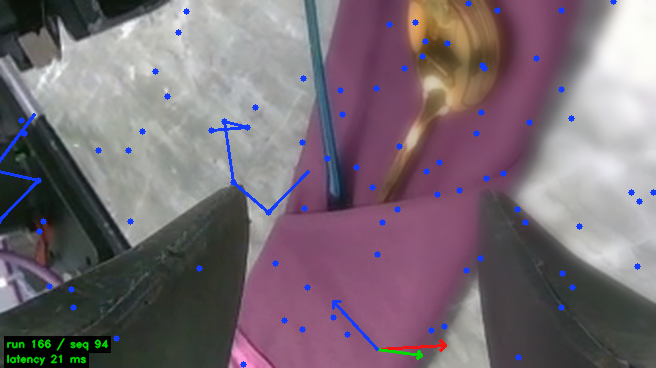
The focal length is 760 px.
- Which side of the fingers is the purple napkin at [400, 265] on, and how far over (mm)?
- right: 11 millimetres
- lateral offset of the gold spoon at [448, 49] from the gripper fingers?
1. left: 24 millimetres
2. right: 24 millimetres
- 2
